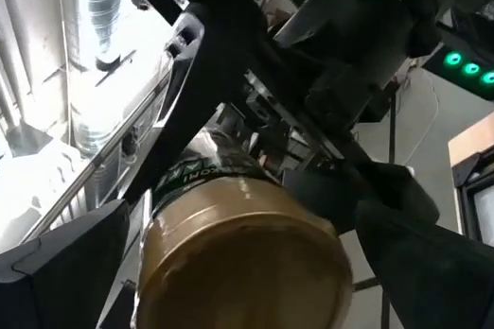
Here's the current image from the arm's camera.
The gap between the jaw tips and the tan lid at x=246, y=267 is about 3.1cm.
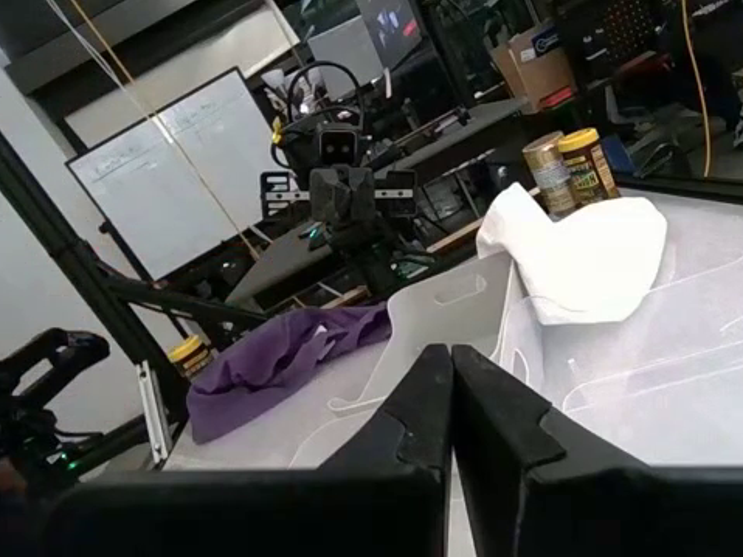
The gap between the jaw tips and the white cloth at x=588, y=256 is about 39.5cm.
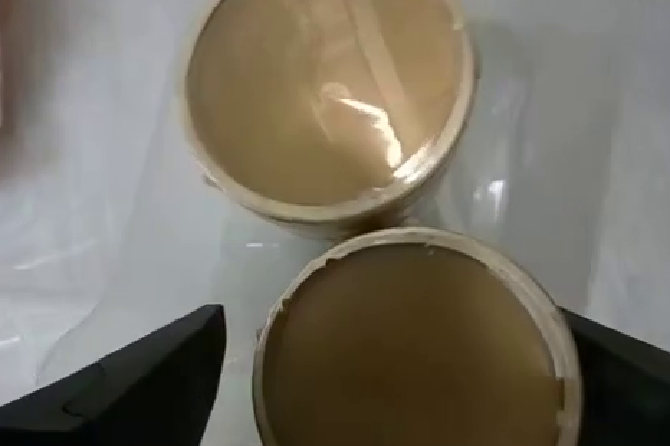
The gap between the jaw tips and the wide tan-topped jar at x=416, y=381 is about 2.7cm.
